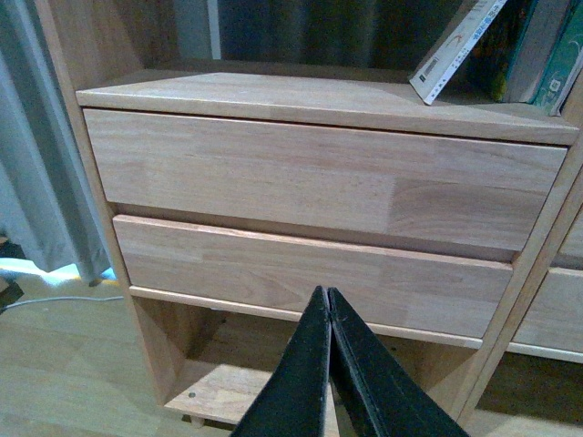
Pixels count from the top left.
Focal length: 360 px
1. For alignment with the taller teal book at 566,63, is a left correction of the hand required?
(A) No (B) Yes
A
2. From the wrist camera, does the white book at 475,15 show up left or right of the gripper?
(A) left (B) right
B
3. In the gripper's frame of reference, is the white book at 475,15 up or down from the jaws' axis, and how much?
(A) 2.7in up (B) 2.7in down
A
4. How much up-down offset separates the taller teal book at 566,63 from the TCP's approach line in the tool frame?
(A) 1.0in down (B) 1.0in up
B
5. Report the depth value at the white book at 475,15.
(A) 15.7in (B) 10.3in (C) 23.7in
A
